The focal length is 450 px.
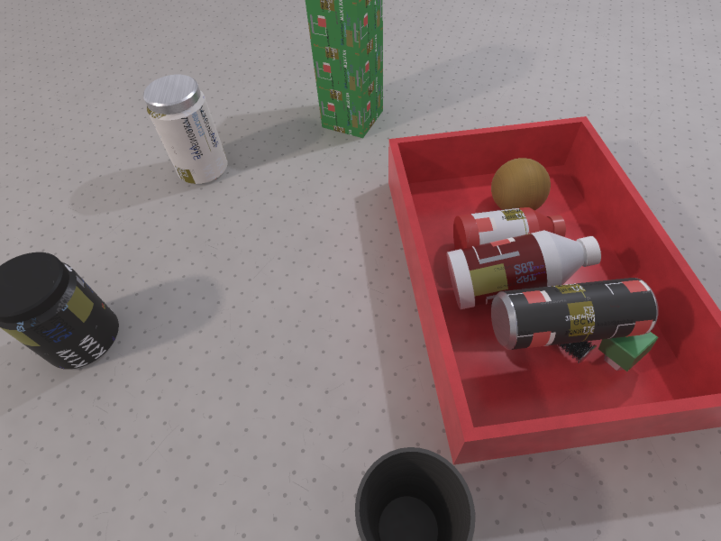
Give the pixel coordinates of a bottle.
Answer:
(517,265)

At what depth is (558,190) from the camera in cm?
61.5

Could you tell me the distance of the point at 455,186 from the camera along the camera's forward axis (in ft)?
2.061

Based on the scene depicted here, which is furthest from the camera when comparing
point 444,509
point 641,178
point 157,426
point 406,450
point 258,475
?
point 641,178

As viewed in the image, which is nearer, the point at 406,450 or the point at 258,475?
the point at 406,450

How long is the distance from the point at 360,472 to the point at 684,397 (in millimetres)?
324

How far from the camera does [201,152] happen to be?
0.613m

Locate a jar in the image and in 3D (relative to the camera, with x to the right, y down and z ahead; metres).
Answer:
(186, 128), at (-0.222, -0.181, 0.578)

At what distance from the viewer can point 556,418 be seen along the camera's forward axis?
366 millimetres

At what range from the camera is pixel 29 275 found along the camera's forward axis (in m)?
0.427

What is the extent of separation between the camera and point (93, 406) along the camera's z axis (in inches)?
18.40

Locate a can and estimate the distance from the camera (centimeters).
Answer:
(573,313), 39.0 centimeters

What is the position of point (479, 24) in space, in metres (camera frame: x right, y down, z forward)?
(0.233, -0.483, 0.893)

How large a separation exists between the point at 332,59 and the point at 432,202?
23.7 cm

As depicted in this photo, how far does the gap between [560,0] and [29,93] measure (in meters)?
1.044

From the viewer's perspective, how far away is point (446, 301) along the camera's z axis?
20.44 inches

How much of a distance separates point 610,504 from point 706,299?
20.7 centimetres

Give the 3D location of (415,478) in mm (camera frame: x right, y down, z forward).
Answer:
(44, 168, 366)

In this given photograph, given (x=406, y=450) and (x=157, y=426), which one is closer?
(x=406, y=450)

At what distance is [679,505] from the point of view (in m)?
0.392
